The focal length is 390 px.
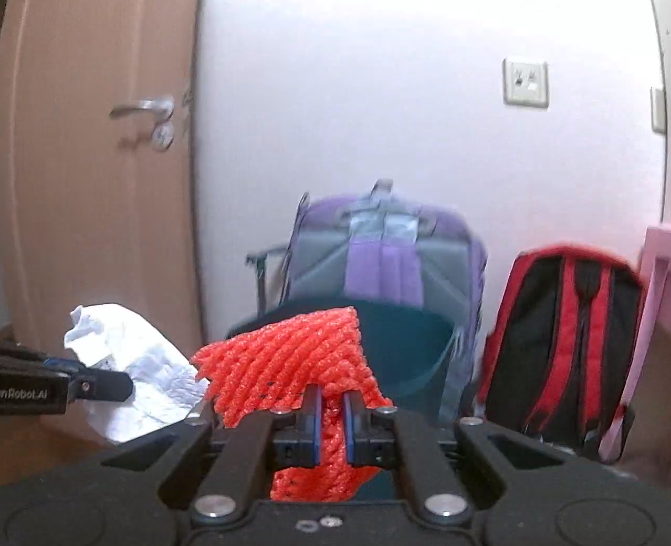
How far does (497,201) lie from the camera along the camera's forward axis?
2.132 feet

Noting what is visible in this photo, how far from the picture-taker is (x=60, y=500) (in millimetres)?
46

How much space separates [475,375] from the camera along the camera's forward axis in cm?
65.3

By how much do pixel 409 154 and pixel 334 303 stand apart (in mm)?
334

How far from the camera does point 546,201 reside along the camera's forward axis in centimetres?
61.4

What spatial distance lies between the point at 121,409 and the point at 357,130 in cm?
65.6

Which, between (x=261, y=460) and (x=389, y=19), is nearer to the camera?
(x=261, y=460)

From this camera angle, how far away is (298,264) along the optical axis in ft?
2.07

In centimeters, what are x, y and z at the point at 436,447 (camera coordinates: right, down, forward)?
(2.2, 3.7, 7.6)

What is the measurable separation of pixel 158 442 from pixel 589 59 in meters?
0.78

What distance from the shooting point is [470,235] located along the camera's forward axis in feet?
1.77

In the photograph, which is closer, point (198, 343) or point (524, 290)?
point (524, 290)

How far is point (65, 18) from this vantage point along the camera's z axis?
69.8 cm

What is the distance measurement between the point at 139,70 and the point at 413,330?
80.1 cm

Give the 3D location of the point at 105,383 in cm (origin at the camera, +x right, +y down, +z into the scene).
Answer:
(-12.0, 5.6, 17.3)

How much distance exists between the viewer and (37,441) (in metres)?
1.00

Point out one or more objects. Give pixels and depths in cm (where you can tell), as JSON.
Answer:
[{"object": "bin", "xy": [408, 343], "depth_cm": 50.2}, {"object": "tissue", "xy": [130, 359], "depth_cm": 19.6}, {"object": "foam net", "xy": [287, 370]}]

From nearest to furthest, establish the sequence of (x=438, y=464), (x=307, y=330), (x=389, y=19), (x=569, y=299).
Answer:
(x=438, y=464)
(x=307, y=330)
(x=569, y=299)
(x=389, y=19)
